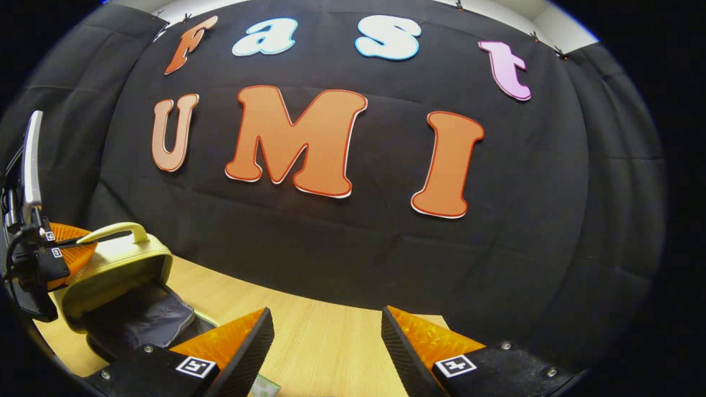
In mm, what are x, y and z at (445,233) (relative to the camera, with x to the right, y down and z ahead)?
(236, 92, 559)

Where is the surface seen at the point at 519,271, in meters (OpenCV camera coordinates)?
(0.520, 0.223, 0.554)

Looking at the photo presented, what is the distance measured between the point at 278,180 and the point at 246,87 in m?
0.318

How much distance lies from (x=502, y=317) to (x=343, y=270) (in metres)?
0.593

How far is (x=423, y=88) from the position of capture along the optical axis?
0.506 metres

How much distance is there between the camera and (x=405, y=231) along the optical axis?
22.29 inches

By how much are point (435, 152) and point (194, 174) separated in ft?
2.197

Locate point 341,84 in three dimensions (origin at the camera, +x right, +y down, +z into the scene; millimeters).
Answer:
(-17, -319, 518)

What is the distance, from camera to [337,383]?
0.318 m

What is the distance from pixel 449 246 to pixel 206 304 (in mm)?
672

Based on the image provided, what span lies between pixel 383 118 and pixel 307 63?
0.260m

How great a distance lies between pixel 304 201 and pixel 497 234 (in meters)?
0.522

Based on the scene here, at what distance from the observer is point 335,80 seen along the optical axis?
517mm

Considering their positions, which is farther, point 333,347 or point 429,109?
point 429,109

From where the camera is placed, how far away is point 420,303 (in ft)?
1.981

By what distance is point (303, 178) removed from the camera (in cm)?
56.0

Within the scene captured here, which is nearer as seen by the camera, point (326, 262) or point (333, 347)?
point (333, 347)

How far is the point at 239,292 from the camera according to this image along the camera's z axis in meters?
0.589

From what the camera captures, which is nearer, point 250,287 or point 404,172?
point 404,172

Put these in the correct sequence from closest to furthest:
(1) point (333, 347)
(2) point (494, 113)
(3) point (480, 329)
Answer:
(1) point (333, 347) < (2) point (494, 113) < (3) point (480, 329)

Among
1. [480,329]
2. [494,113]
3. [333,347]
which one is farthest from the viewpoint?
[480,329]

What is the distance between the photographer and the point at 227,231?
0.616m

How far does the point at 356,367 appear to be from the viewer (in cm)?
37.8
